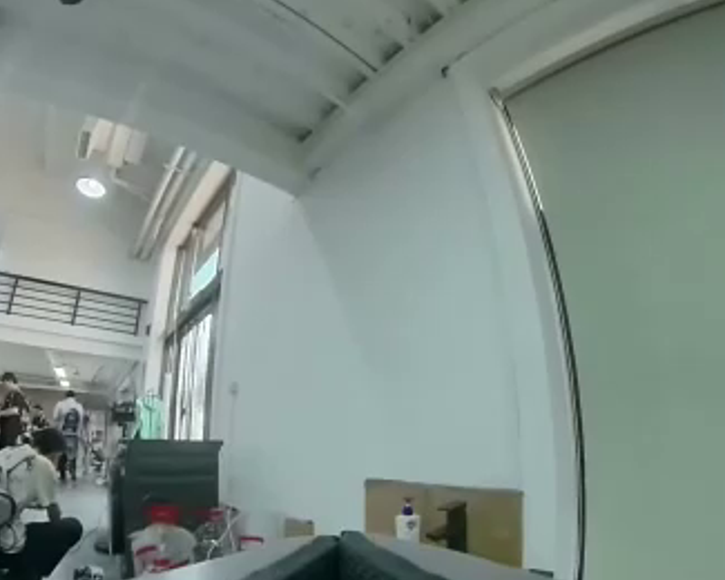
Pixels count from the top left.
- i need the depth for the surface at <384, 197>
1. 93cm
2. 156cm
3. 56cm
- 2
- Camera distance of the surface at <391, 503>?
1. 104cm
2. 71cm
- 1
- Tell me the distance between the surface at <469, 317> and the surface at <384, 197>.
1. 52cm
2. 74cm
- 2
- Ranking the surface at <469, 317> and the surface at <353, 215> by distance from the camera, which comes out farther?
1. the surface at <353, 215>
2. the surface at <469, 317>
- 1
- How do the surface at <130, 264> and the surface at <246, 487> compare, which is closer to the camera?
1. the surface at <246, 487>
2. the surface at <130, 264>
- 1
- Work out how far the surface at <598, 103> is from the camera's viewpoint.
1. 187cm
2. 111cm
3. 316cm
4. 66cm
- 2
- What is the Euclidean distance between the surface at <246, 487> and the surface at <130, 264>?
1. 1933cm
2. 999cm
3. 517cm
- 3
